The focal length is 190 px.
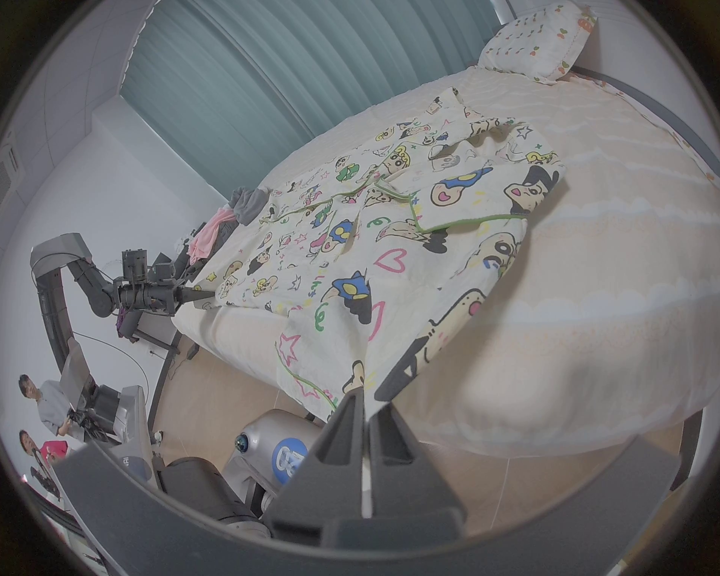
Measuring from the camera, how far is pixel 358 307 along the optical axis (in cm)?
13.7

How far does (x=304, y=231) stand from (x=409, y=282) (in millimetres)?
222

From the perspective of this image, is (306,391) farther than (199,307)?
No

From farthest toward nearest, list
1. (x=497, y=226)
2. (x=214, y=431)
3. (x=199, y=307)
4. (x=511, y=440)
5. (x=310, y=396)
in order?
(x=214, y=431) > (x=199, y=307) > (x=310, y=396) > (x=497, y=226) > (x=511, y=440)

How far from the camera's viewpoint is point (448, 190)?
14.4 cm

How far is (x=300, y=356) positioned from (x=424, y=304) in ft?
0.313

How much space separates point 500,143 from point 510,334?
240 mm

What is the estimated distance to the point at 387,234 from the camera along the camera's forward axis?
0.143m

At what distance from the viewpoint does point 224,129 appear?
136.2cm

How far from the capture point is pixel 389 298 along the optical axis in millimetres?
112

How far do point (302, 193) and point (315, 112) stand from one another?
1.457 metres

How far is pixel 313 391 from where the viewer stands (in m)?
0.127

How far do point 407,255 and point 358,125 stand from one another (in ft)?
2.830

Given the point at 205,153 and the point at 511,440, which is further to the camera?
the point at 205,153

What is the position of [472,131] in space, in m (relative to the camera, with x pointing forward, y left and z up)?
(0.181, -0.140, 0.194)

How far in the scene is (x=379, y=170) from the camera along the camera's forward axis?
0.241m

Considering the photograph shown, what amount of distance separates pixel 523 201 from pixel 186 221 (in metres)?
3.023

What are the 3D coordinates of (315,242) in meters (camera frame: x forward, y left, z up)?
(0.250, 0.059, 0.059)

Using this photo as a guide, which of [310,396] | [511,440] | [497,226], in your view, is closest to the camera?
[511,440]

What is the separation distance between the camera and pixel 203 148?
1.527 metres

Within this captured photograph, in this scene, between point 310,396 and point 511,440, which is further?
point 310,396

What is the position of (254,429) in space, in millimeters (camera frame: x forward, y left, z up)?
(347, 239, -319)

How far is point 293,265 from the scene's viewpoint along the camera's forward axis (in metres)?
0.246
